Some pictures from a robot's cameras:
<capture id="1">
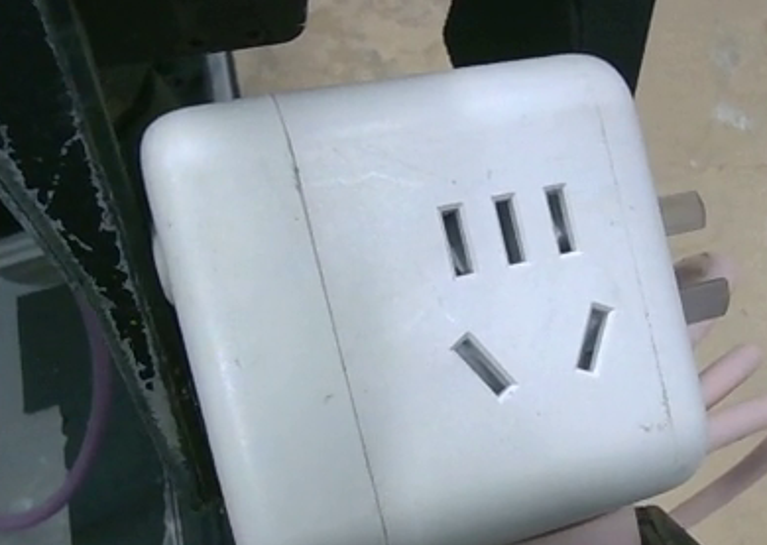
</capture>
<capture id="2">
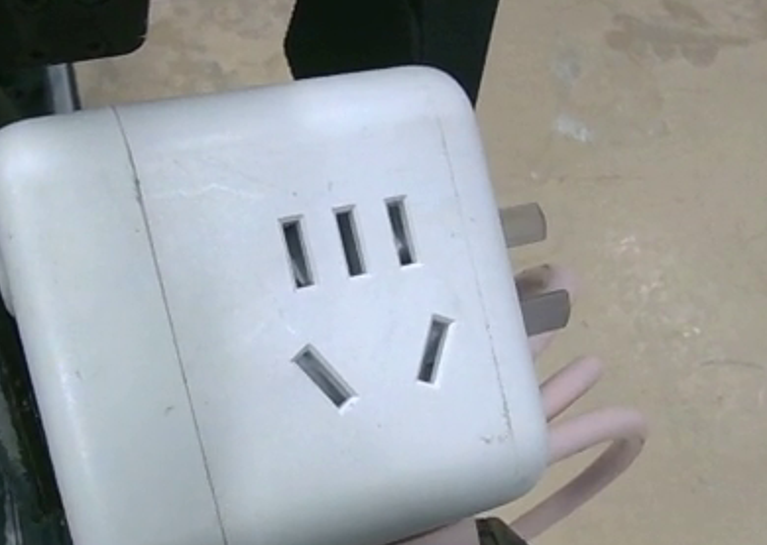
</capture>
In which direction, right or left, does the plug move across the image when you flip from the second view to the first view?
right

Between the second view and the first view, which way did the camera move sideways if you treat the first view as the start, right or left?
right

